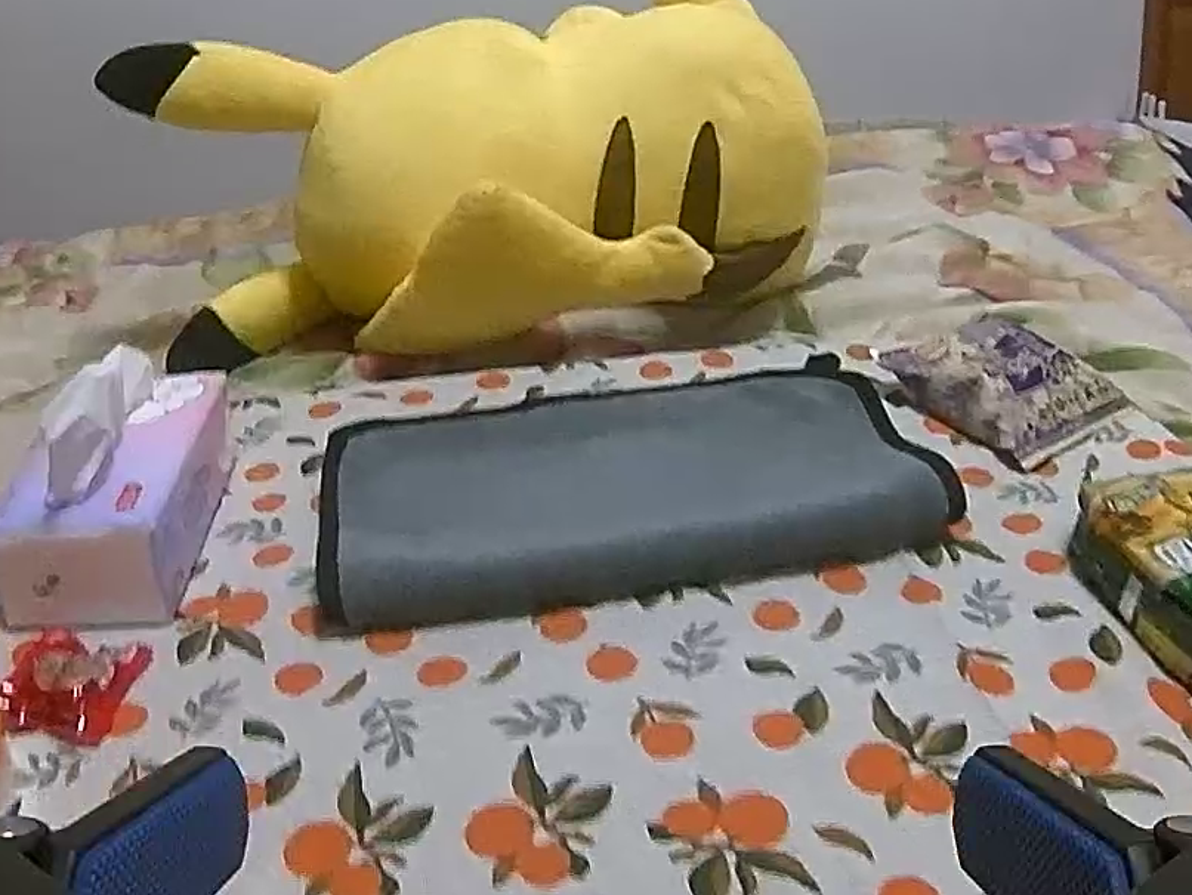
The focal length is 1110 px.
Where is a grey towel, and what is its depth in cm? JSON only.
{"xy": [621, 500], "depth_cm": 53.0}
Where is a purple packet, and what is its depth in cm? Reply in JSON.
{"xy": [1021, 382], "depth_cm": 60.6}
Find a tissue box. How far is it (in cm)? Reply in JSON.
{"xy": [111, 515], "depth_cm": 45.8}
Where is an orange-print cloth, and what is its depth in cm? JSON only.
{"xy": [599, 811], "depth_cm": 38.5}
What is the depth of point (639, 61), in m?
0.74
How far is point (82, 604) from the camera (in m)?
0.47
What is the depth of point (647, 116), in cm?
73.2
